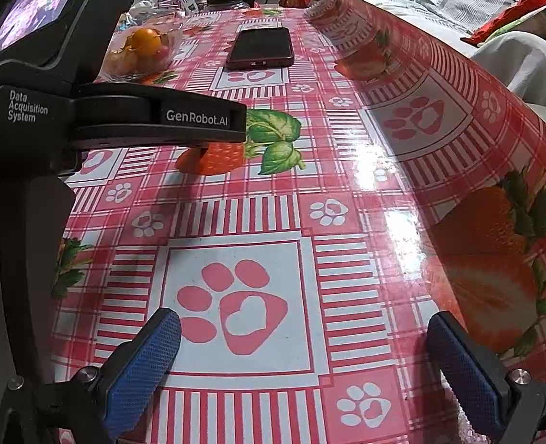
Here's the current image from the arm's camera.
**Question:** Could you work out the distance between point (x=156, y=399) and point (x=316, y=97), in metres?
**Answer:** 0.237

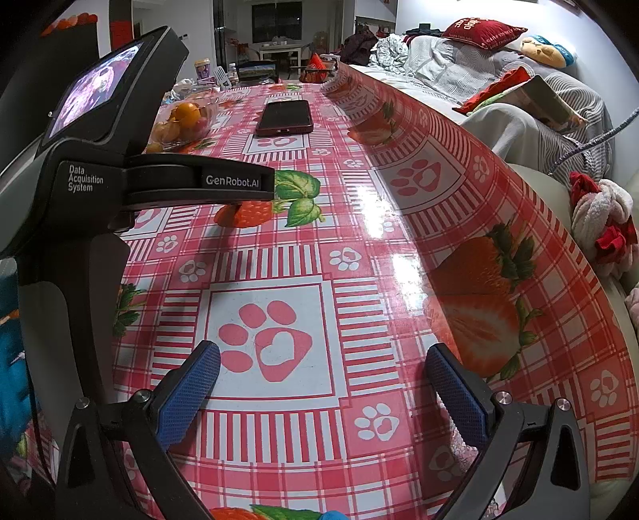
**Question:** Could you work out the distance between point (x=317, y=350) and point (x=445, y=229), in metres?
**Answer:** 0.115

